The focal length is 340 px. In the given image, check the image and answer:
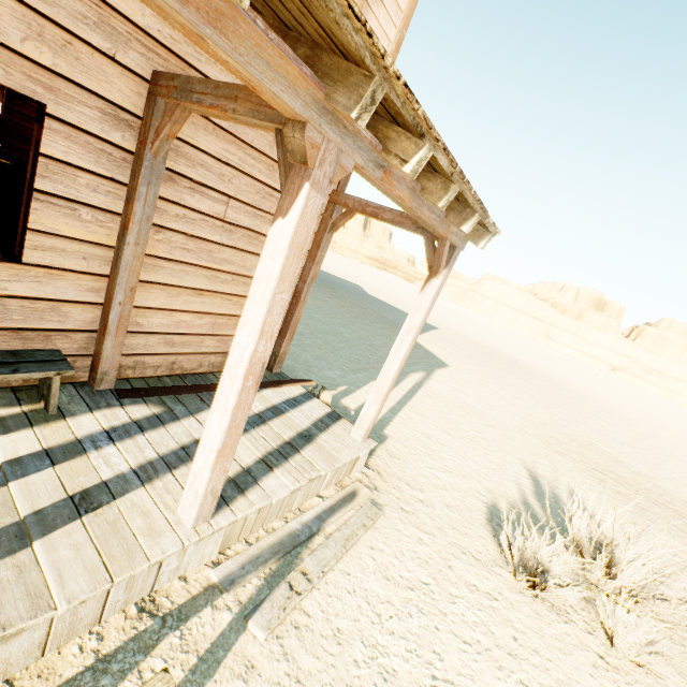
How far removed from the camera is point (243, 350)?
2084 mm

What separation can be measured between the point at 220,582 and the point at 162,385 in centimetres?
215

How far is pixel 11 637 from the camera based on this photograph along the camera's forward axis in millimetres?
1631

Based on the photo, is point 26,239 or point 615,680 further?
point 615,680

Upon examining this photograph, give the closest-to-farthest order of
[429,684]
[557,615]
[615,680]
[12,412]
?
[429,684] → [12,412] → [615,680] → [557,615]

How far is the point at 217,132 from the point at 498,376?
15.9 m

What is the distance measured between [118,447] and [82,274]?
4.91 ft

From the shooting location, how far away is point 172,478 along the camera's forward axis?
8.93 feet

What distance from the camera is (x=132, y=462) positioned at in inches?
107

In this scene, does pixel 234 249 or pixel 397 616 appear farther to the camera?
pixel 234 249

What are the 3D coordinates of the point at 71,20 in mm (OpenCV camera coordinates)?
(-1772, -2100, 2236)

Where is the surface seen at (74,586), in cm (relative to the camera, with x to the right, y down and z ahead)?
(-143, 129, 182)

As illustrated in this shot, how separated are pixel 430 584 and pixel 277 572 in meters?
1.55

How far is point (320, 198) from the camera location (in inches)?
75.5

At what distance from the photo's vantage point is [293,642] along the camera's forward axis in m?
2.39

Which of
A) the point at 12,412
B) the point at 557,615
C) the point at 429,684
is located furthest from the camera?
the point at 557,615

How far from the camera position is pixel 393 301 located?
31.4m

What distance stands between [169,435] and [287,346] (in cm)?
238

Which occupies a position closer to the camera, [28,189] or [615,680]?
[28,189]

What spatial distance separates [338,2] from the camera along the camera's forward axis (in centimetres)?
119

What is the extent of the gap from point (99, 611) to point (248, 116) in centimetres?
306

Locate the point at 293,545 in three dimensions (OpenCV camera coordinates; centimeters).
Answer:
(-44, 180, 306)

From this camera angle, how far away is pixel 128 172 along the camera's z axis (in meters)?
2.85
